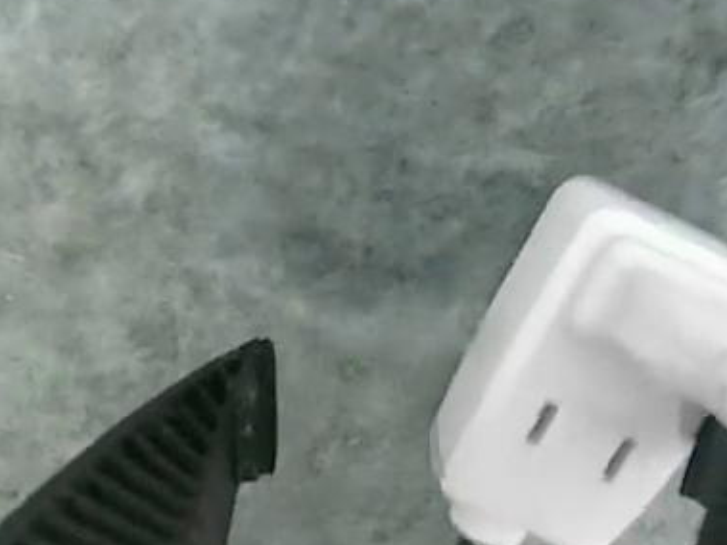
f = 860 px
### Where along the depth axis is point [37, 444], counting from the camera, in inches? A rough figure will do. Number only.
6

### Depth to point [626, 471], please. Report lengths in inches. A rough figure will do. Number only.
5

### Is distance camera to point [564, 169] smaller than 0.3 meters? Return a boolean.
True

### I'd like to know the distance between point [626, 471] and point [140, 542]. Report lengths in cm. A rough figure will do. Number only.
7

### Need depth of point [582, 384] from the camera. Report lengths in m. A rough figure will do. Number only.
0.12

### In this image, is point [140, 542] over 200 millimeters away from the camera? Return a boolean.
False

